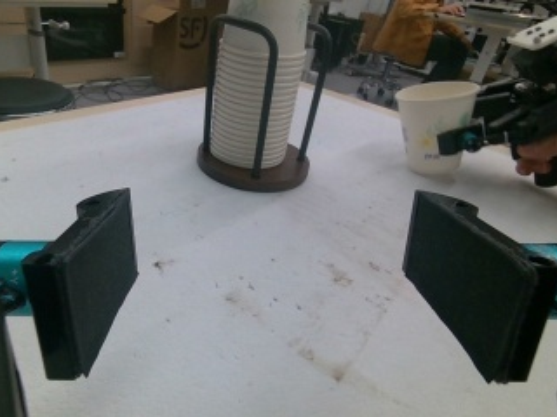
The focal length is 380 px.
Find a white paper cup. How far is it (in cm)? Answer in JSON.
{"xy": [436, 103], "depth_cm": 36.5}
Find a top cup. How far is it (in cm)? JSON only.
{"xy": [274, 19], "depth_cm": 27.4}
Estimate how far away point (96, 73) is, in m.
2.679
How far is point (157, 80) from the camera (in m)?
2.839
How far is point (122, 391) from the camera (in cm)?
16.3
